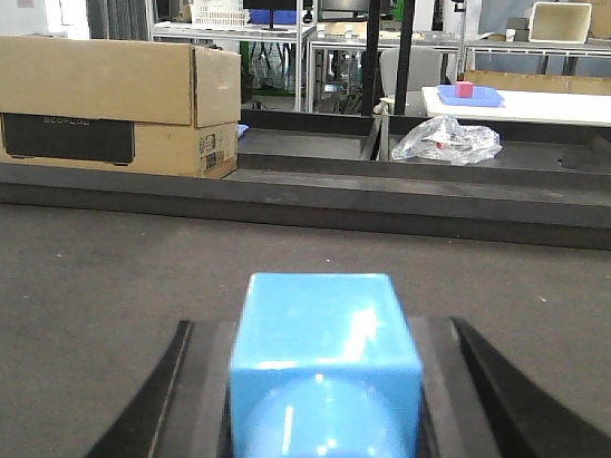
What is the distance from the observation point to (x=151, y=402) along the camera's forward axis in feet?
0.304

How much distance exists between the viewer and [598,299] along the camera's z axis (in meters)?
0.748

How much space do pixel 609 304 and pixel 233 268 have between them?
0.512 meters

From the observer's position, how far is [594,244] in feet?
2.902

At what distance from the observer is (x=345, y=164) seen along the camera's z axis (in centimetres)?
113.1

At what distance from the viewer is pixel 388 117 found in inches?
66.82

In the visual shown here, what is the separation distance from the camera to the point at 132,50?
89.4cm

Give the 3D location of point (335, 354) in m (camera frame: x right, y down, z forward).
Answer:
(0.005, 0.021, 0.091)

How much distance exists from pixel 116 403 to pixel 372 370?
53.1cm

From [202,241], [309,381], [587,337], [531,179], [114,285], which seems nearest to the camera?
[309,381]

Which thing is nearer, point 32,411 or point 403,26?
point 32,411

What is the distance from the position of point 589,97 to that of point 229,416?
2362 millimetres

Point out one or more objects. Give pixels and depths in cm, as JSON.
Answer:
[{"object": "blue block", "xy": [319, 308], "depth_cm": 10.4}]

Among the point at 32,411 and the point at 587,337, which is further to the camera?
the point at 587,337

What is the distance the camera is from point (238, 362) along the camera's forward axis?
0.091 metres

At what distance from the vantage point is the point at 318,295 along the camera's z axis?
108mm

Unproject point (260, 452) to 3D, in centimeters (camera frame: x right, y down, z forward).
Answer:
(-0.6, 3.2, 8.0)

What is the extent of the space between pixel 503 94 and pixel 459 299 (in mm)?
1660
